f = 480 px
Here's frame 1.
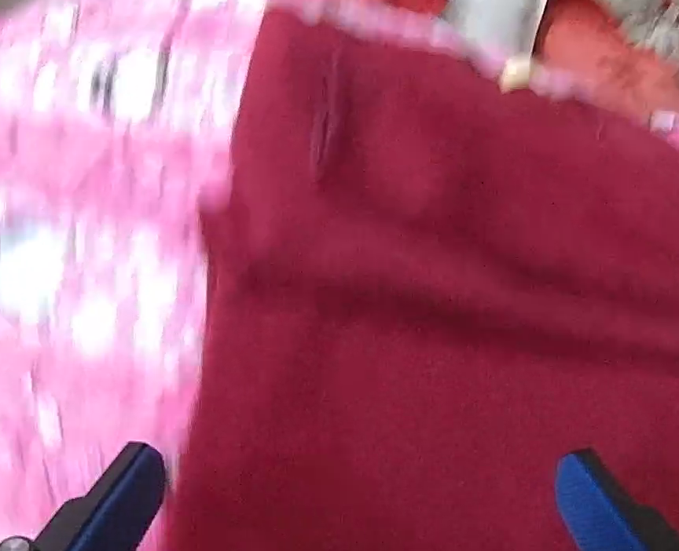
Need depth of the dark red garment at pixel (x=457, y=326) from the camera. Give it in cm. It's roughly 18.9 centimetres from the lens.
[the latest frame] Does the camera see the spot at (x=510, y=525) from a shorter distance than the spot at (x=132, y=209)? Yes.
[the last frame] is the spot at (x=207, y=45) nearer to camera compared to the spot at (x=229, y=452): No.
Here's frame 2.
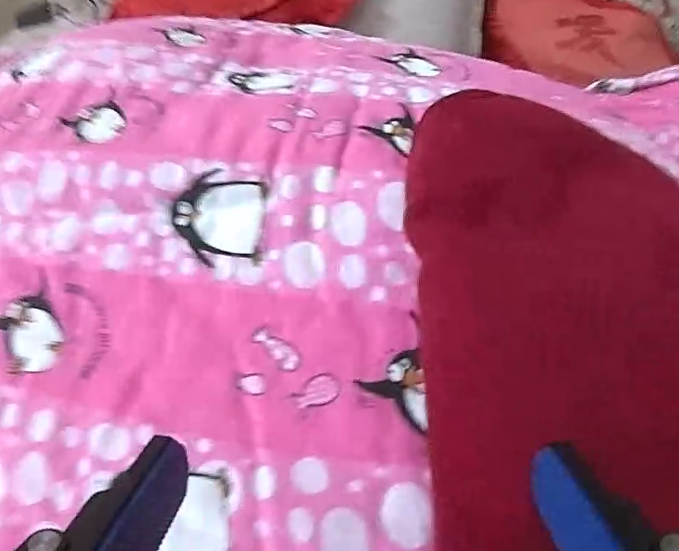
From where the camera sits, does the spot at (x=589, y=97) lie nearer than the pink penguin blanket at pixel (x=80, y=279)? No.
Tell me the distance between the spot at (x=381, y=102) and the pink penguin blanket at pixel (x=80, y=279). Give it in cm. The distance is about 19.6 centimetres.
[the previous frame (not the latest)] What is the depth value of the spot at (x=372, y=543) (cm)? Approximately 12.1 centimetres.
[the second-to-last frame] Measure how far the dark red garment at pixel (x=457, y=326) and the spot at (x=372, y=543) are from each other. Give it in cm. Looks like 9.6 centimetres.
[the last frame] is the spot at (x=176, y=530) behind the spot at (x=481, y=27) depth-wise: No.
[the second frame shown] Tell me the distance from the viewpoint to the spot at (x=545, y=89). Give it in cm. Its depth is about 34.8 centimetres.
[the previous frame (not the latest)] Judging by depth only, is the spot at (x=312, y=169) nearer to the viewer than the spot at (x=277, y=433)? No.
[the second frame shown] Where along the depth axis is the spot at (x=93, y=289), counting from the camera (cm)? Close to 21.4 centimetres.
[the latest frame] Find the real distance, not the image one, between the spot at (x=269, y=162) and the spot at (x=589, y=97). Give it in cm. Approximately 29.7 centimetres.
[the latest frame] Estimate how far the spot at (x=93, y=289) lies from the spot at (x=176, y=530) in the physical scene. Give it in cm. approx 12.4 centimetres
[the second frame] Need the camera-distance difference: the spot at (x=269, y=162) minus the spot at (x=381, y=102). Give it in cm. Approximately -3.6 centimetres.
